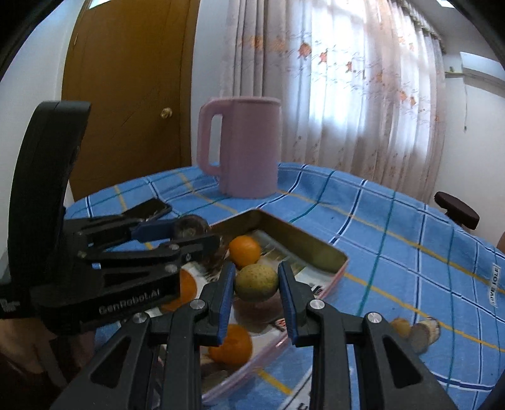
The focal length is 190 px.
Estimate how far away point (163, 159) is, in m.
0.944
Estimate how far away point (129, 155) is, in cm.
82.6
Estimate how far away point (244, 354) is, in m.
0.114
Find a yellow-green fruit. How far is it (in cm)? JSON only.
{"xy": [256, 282], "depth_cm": 10.6}
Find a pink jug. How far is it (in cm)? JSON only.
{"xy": [249, 154], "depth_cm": 37.2}
